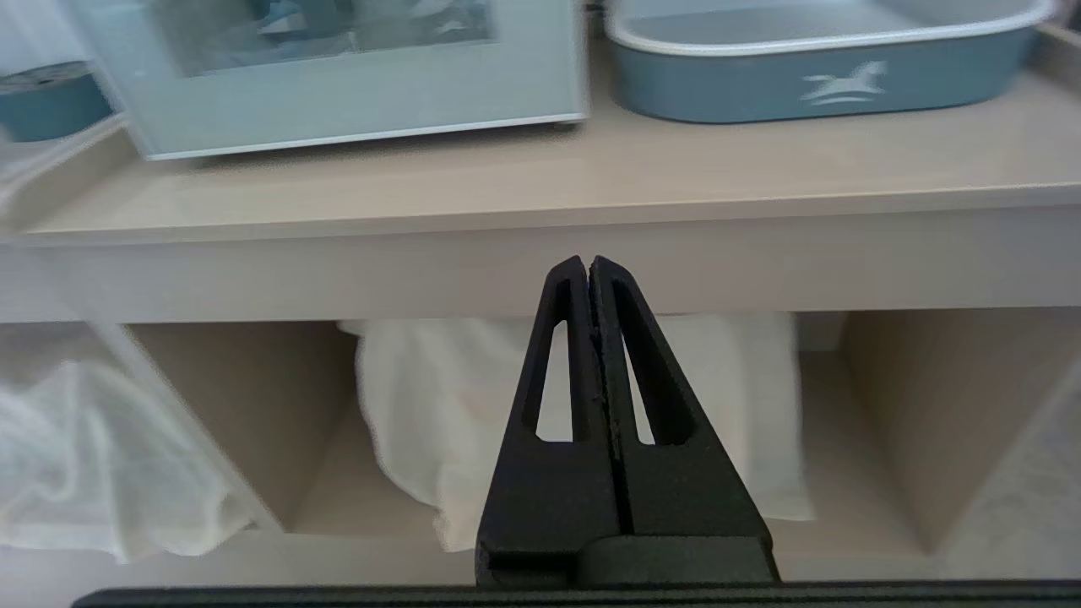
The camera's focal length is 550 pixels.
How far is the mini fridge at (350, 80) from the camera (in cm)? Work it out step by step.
Real span ≈ 37.6 cm
Edges: (101, 80), (586, 80)
Apparent span = 586 - 101 = 485 px
Distance = focal length * real span / apparent span = 550 * 37.6 / 485 = 42.6 cm
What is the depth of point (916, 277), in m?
0.390
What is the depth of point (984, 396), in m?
0.554
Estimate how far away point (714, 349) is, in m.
0.571
